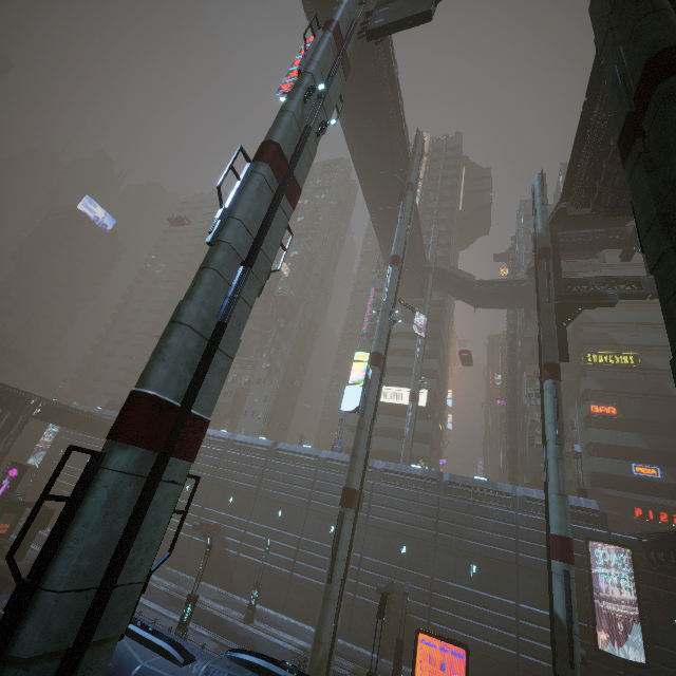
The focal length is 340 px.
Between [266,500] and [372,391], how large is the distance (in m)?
20.1

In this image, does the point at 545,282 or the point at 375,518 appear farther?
the point at 375,518

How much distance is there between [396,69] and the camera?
3055 centimetres

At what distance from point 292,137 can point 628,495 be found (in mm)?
42590

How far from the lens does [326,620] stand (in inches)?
675

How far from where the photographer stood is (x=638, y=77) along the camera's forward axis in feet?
26.3

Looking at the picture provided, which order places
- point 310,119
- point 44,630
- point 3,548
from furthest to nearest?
point 3,548 → point 310,119 → point 44,630

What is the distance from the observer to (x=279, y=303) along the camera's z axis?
64750 millimetres

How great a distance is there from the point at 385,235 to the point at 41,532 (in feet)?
165

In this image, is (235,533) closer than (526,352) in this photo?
Yes

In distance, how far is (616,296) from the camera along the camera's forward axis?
2147cm

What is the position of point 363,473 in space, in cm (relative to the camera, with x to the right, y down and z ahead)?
(161, 846, 2106)

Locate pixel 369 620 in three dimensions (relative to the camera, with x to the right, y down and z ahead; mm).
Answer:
(2486, 22544, 26969)

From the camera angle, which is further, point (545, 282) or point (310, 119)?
point (545, 282)

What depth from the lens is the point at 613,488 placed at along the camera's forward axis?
33.6 m

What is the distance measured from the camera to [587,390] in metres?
38.7

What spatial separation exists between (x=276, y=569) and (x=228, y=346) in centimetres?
2994

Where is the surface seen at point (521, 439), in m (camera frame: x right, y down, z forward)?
(22.92, 12.75, 42.28)

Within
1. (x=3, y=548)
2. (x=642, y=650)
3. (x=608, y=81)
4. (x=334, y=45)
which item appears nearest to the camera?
(x=608, y=81)

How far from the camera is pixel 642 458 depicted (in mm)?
34000

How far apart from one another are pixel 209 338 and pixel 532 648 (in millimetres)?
30518

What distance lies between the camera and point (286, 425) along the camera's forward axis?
63.4 m

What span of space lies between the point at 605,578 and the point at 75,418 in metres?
50.7
